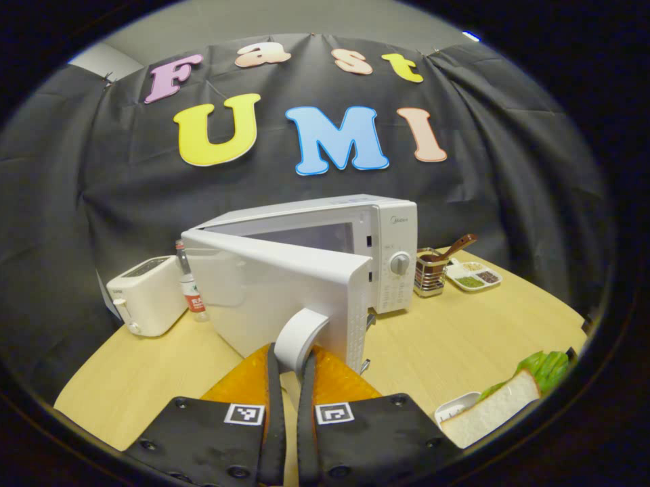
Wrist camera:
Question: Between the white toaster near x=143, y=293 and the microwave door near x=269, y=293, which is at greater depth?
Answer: The white toaster

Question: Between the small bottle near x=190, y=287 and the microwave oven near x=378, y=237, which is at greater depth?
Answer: The small bottle

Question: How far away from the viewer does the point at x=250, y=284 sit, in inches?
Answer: Approximately 7.0 inches

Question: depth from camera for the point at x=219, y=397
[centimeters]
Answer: Approximately 6.5 centimeters

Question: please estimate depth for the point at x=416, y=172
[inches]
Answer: Approximately 31.1 inches

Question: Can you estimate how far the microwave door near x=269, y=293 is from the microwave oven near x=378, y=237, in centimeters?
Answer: Approximately 27.3 centimeters

